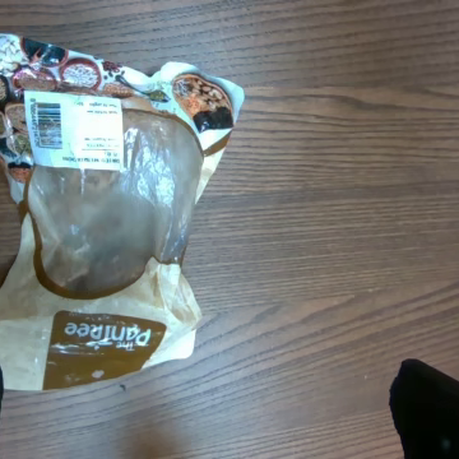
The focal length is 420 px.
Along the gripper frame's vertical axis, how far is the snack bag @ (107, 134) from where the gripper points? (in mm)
Up: 22 mm.
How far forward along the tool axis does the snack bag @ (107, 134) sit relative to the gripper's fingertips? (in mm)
148 mm.
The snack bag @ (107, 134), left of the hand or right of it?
Left.
